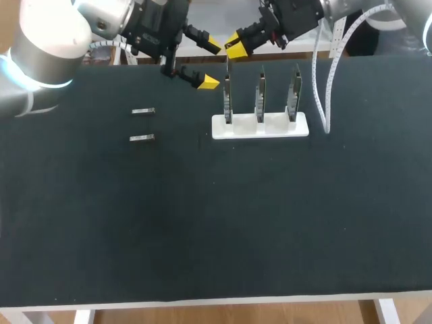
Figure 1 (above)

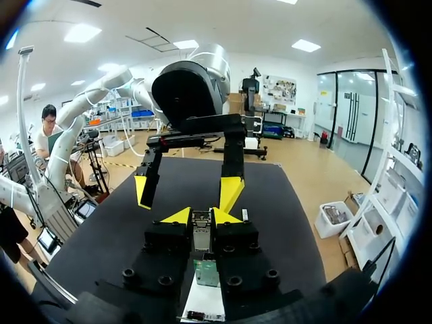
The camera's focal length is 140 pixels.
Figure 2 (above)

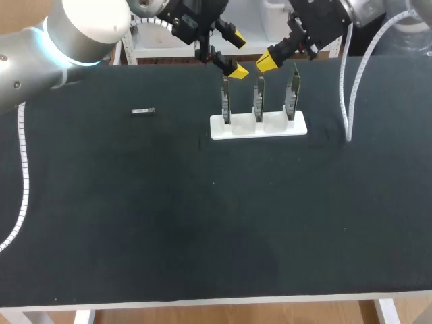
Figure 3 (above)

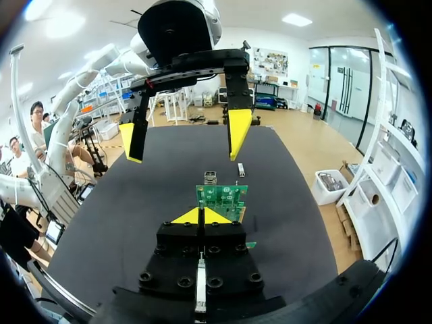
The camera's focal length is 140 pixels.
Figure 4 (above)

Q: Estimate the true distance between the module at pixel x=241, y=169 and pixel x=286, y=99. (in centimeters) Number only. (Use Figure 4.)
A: 416.1
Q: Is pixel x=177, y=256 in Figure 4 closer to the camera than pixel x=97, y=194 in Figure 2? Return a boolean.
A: true
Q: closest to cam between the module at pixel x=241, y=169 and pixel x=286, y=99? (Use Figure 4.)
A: module at pixel x=241, y=169
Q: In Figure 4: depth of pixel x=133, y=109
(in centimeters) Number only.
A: 12.9
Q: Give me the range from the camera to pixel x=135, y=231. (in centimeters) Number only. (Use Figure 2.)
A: 30.9
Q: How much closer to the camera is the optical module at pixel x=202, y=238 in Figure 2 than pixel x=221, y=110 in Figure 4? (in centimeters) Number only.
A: 335.4
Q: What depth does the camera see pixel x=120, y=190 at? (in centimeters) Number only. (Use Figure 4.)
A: 36.1
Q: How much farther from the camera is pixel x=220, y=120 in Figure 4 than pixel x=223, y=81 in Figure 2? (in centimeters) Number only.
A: 264.0
